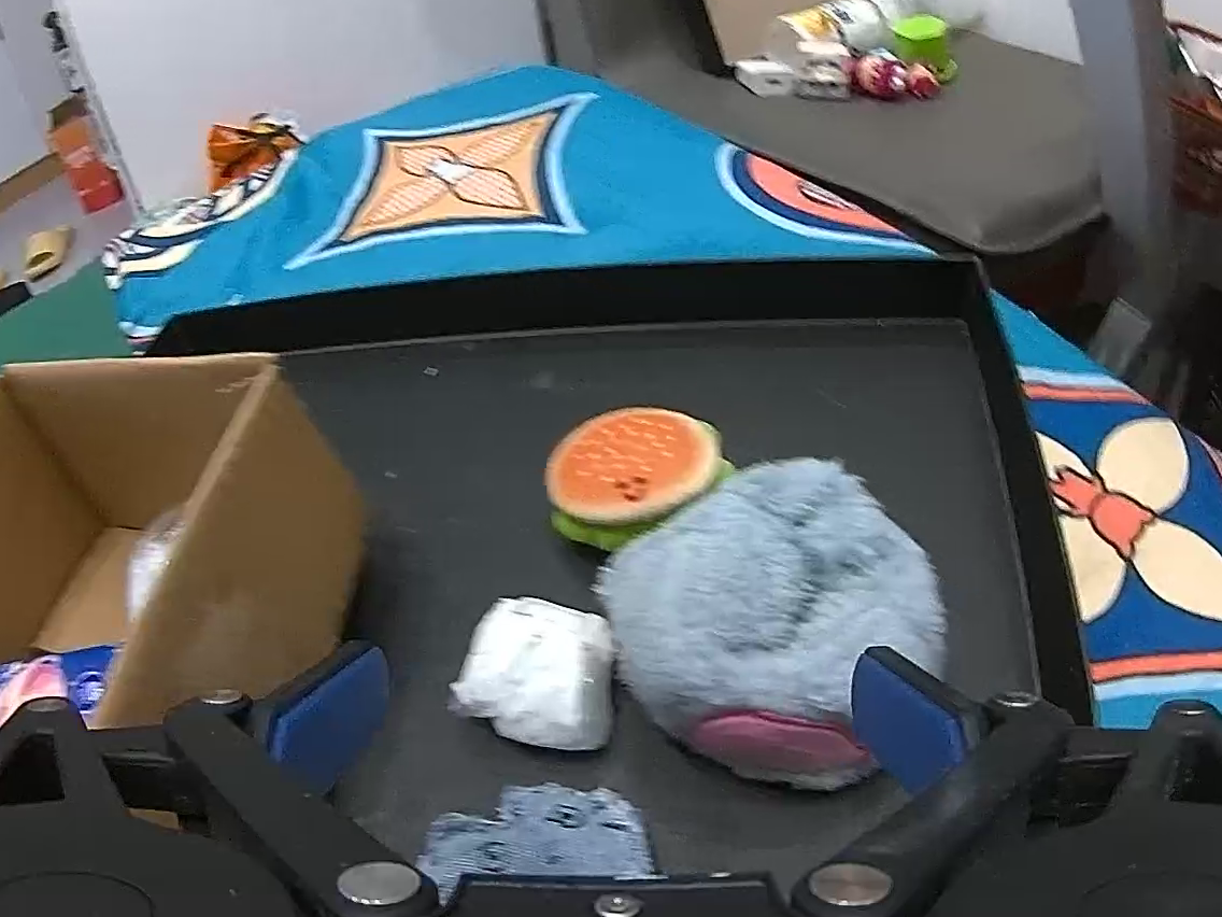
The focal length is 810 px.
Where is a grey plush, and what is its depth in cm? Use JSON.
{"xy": [778, 601], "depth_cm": 18.3}
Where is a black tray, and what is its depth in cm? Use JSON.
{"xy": [1004, 418], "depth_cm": 27.3}
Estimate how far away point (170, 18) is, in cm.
110.2
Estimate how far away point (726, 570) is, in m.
0.191
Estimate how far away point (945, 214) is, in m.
0.434
